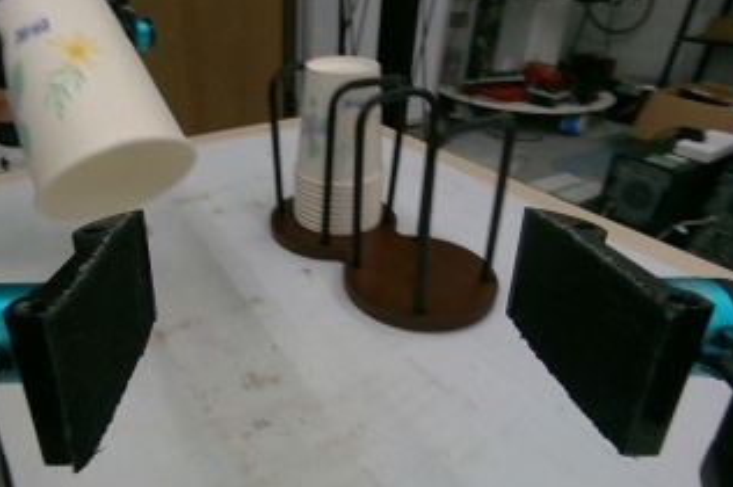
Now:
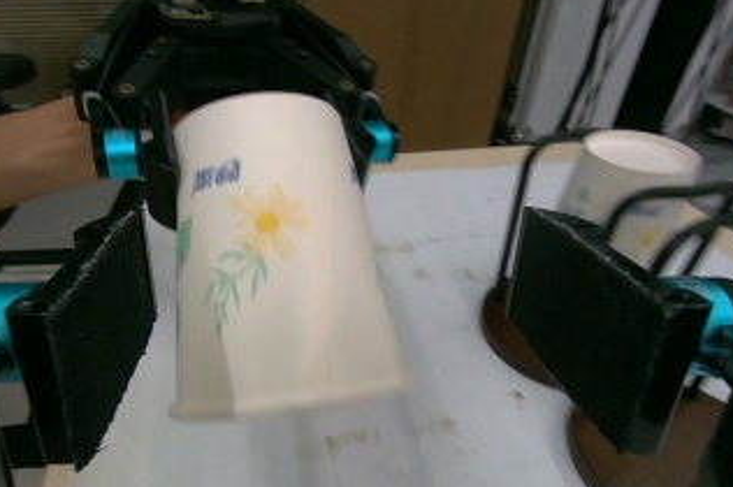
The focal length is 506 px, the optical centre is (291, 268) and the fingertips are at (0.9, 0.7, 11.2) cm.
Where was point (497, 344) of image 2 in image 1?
[285, 241]
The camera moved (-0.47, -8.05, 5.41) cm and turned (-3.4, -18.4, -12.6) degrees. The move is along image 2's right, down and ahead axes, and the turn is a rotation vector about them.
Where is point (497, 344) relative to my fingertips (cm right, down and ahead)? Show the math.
Match in image 1: (285, 241)
Lens distortion: small
With the camera's turn undone = (285, 241) rotated by (3.4, 18.4, 12.6) degrees = (462, 226)
Shift in y = 226 - 344 = -118 px
Pixels from centre = 226 - 268 = -42 px
Depth = (focal length * move down - pixels from centre * move ahead) / shift = (506 * (-8.05) - (-42) * 5.41) / (-118) = (-4073.3 - (-227.22)) / (-118) = -3846.08 / (-118) = 32.6 cm
Right of the camera = (x - centre x) * depth / focal length = (497 - 291) * 32.6 / 506 = 13.3 cm
Down from the camera = (y - centre y) * depth / focal length = (344 - 268) * 32.6 / 506 = 4.9 cm
From the fingertips = (right, down, depth) - fingertips = (13.3, 4.9, 32.6) - (0.9, 0.7, 11.2) = (12.4, 4.2, 21.4) cm
Is that point where the fingertips would close? no
